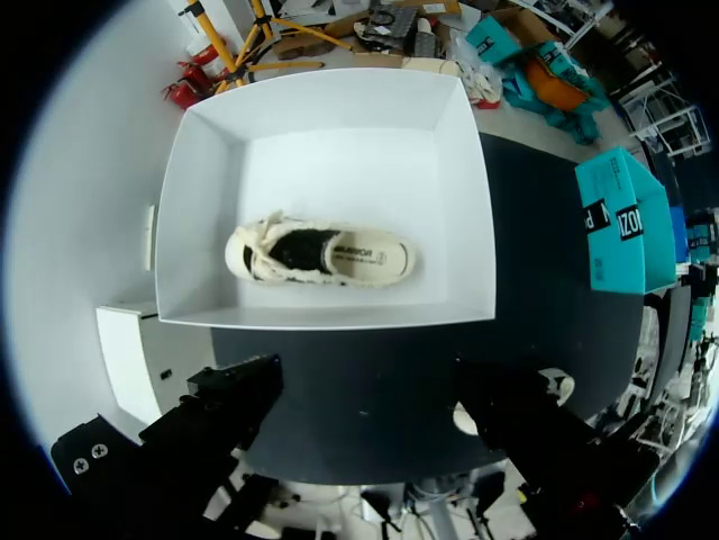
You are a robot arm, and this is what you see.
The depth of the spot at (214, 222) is 323 mm.
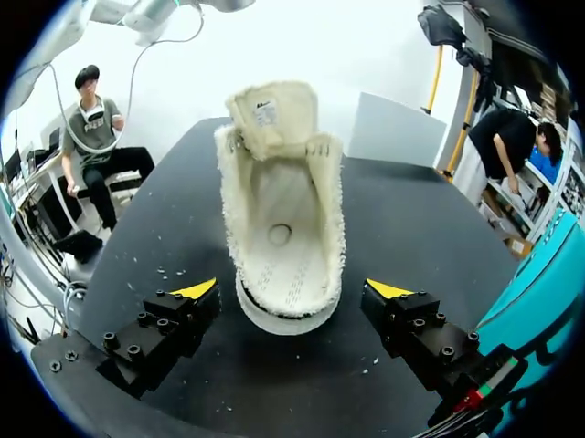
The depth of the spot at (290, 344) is 112 mm.
